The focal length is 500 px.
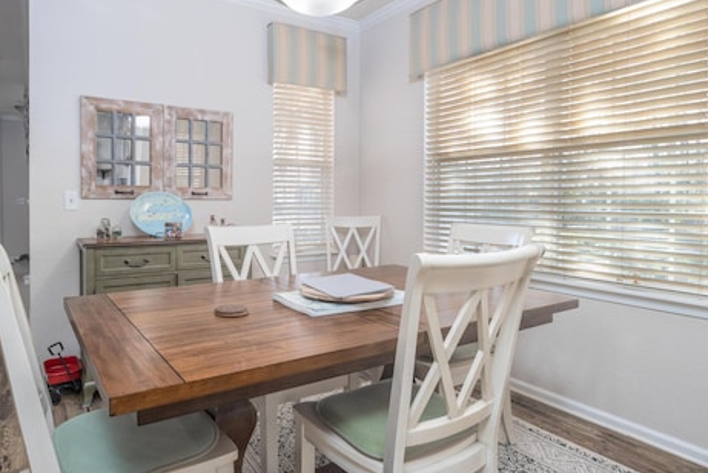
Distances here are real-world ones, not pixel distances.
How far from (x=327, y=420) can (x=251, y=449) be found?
3.10 feet

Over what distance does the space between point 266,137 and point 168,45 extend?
2.96ft

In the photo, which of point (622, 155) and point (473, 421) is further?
point (622, 155)

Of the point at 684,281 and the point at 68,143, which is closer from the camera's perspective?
the point at 684,281

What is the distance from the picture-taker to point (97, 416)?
1.36m

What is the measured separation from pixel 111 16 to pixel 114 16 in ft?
0.06

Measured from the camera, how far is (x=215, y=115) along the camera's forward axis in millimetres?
3508

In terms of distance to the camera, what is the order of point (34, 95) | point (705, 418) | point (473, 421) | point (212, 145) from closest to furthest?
point (473, 421) < point (705, 418) < point (34, 95) < point (212, 145)

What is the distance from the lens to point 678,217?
2.29m

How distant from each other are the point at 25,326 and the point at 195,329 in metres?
0.47

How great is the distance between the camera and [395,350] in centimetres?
126

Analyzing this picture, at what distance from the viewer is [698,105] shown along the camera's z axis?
2.23 meters

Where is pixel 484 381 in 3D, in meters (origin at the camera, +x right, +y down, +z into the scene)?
(0.34, 0.39, 1.34)

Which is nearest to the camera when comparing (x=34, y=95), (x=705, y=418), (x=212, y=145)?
(x=705, y=418)

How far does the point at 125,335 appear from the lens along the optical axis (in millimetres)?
1235

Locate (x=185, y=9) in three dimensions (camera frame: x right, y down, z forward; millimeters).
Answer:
(-1147, -1523, 3374)

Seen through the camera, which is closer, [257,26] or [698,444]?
[698,444]

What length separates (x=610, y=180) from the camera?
8.33 feet

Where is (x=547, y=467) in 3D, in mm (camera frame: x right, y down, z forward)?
(804, 969, 2102)

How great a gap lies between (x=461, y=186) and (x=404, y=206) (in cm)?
55

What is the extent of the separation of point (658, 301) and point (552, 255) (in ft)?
1.84

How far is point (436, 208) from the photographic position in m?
3.53

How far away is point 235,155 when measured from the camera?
142 inches
